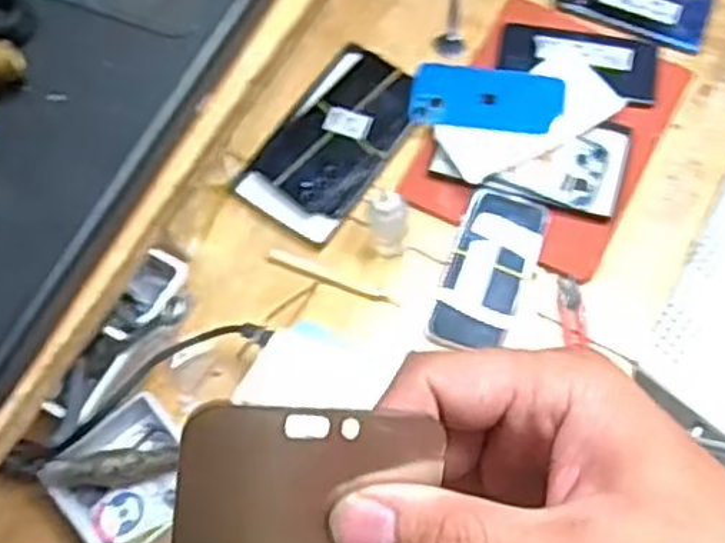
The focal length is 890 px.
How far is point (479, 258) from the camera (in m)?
0.810
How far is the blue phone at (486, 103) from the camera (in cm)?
85.3
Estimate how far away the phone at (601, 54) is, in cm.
86.9
